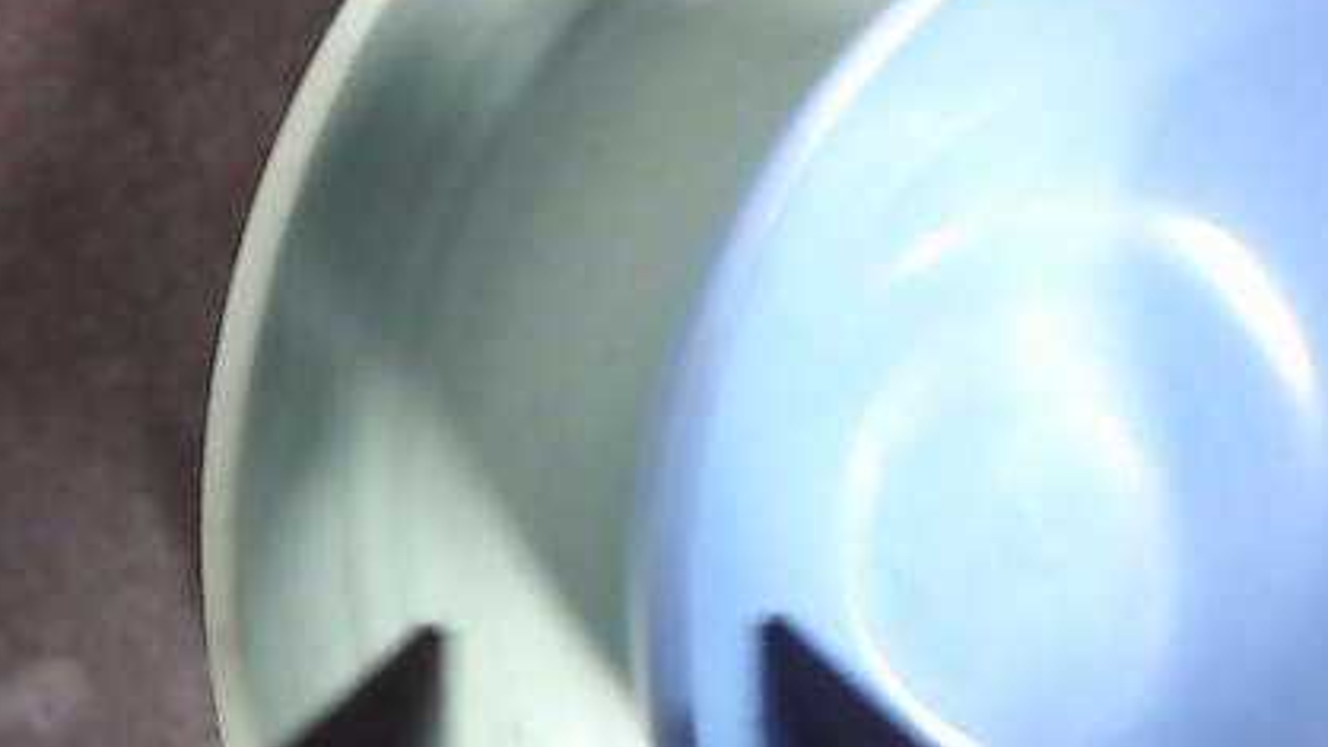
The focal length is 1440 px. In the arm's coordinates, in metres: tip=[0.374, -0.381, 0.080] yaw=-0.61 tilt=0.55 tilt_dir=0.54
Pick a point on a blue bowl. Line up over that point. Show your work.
Blue bowl: at (1138, 376)
Spot straight below the gripper: (620, 663)
Offset right in the image ≈ 0.075 m
Offset up in the image ≈ 0.029 m
Image right, in the arm's axes = (cos(yaw), sin(yaw)) = (cos(-0.61), sin(-0.61)) = (0.820, -0.573)
Image up, in the arm's axes = (-sin(yaw), cos(yaw)) = (0.573, 0.820)
Move = offset right · image right + offset up · image up = 0.075 · (0.820, -0.573) + 0.029 · (0.573, 0.820) = (0.078, -0.019) m
Target = tip + move = (0.374, -0.381) + (0.078, -0.019) = (0.452, -0.400) m
Length of the move = √(0.078² + (-0.019)²) = 0.080 m
Lined up already (within 0.02 m)? 0.080 ≥ 0.02, so no
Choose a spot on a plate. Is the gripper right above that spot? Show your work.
Plate: at (544, 93)
Spot straight below the gripper: (620, 663)
Offset right in the image ≈ 0.001 m
Offset up in the image ≈ 0.060 m
Image right, in the arm's axes = (cos(yaw), sin(yaw)) = (cos(-0.61), sin(-0.61)) = (0.820, -0.573)
Image up, in the arm's axes = (-sin(yaw), cos(yaw)) = (0.573, 0.820)
Move = offset right · image right + offset up · image up = 0.001 · (0.820, -0.573) + 0.060 · (0.573, 0.820) = (0.035, 0.049) m
Target = tip + move = (0.374, -0.381) + (0.035, 0.049) = (0.409, -0.332) m
Length of the move = √(0.035² + 0.049²) = 0.060 m
Lined up (within 0.02 m)? 0.060 ≥ 0.02, so no
